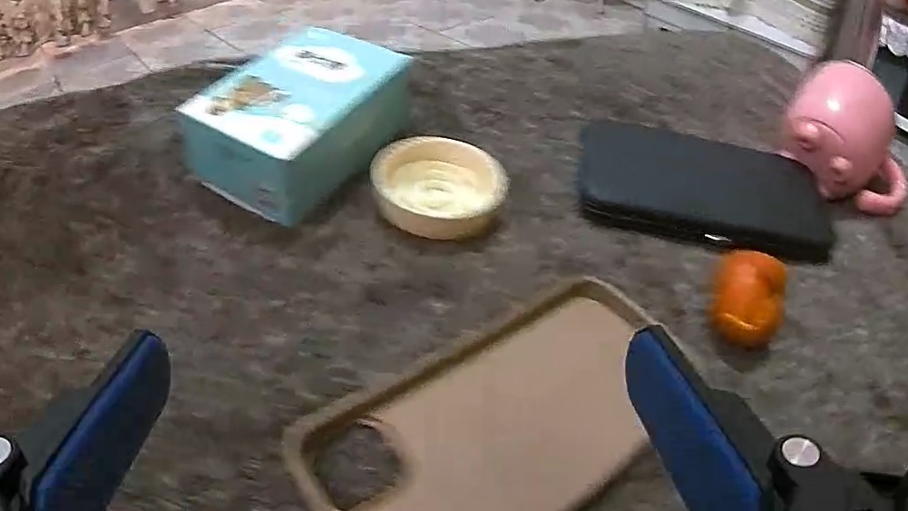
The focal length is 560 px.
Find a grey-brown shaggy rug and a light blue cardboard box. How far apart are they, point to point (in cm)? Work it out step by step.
Grey-brown shaggy rug: pixel (59, 229), depth ≈ 25.0 cm
Light blue cardboard box: pixel (301, 119), depth ≈ 25.7 cm
Gap across the image ≈ 13.9 cm
Depth gap = 25.7 - 25.0 = 0.7 cm
Total distance = √(gap across the image² + depth gap²) = √(13.9² + 0.7²) = 13.9 cm
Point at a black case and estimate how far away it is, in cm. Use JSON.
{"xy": [668, 184], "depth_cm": 27.2}
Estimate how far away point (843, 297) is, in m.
0.213
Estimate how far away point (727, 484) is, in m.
0.064
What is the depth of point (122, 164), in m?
0.294
